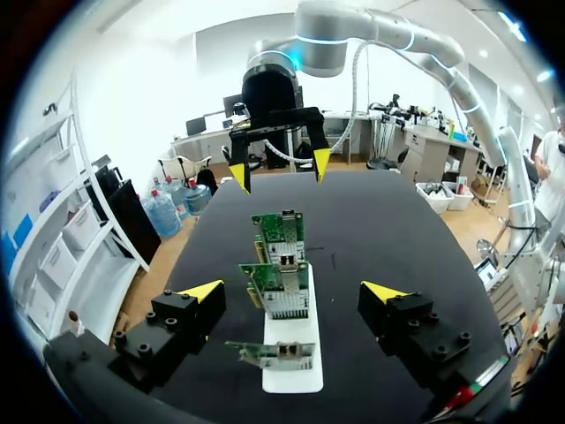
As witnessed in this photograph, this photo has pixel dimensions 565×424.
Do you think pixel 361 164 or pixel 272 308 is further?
pixel 361 164

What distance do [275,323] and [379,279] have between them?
0.196m

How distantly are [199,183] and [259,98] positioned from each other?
1.987m

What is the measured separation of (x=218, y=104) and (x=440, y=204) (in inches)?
131.63

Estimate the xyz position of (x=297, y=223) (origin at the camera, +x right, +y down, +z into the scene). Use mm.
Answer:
(8, 9, 232)

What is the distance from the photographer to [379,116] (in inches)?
80.46

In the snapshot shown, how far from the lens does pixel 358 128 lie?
251.8 centimetres

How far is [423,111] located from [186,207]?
288.1cm

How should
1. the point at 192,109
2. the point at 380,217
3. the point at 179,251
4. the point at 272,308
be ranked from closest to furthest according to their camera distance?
the point at 272,308, the point at 380,217, the point at 179,251, the point at 192,109

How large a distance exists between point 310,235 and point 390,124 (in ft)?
7.344

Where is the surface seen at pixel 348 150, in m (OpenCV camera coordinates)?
(0.865, -0.995, 2.612)

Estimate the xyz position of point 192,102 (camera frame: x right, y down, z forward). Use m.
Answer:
(-1.675, -1.922, 2.369)

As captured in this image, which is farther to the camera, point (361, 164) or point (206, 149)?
point (206, 149)

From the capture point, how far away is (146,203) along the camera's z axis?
4.633 feet

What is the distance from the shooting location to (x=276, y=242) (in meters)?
0.251

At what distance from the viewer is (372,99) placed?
2261 millimetres

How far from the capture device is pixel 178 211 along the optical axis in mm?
1729

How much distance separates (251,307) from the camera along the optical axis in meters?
0.278

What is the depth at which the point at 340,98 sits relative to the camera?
7.686ft

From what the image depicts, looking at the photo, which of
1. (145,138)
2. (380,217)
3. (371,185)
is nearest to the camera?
(380,217)

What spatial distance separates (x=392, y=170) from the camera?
648 millimetres

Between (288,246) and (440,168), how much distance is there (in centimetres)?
216.6

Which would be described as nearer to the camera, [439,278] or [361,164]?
[439,278]
